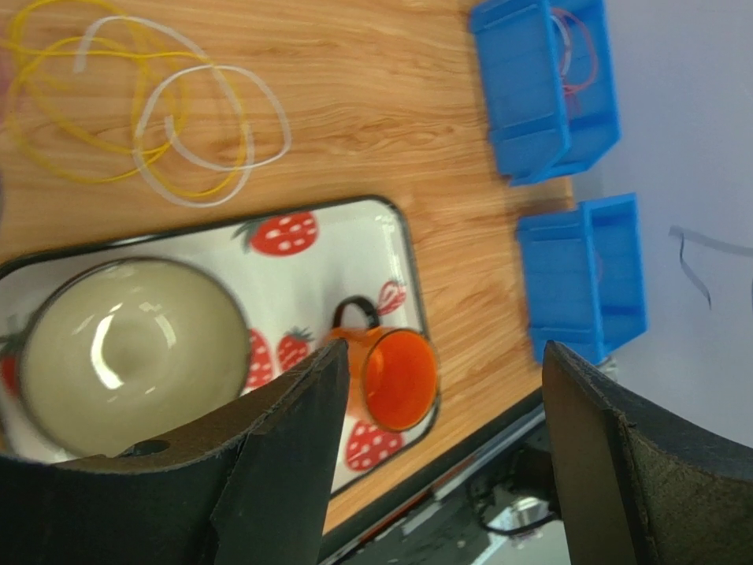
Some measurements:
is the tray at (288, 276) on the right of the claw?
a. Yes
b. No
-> b.
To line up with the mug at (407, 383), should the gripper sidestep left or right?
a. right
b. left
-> b.
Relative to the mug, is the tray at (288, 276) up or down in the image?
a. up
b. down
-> a.
